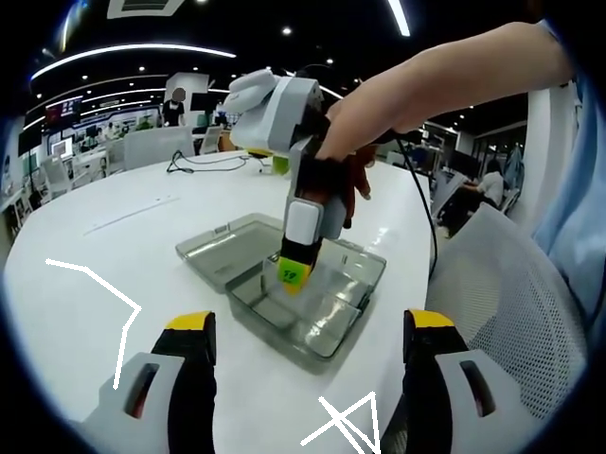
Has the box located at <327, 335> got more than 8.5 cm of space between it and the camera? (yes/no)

Yes.

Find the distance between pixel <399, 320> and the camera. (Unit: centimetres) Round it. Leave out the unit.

21

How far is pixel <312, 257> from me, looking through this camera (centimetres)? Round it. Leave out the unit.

16

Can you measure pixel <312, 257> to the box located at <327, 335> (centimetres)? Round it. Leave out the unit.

10

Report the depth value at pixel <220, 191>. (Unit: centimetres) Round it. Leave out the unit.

51

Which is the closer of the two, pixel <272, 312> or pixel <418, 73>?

pixel <418, 73>

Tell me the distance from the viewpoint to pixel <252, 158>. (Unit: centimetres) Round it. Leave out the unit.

100

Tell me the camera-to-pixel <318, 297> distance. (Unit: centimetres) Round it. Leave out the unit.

24

